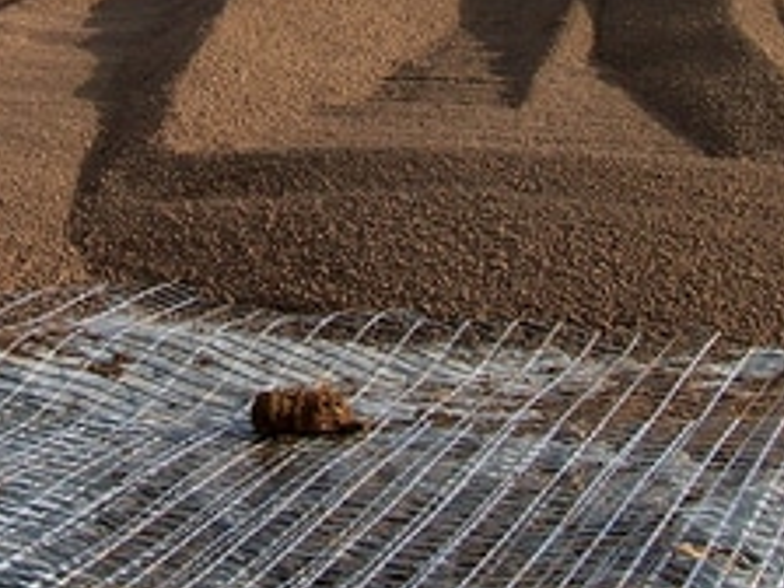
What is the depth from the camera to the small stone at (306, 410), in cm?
455.5
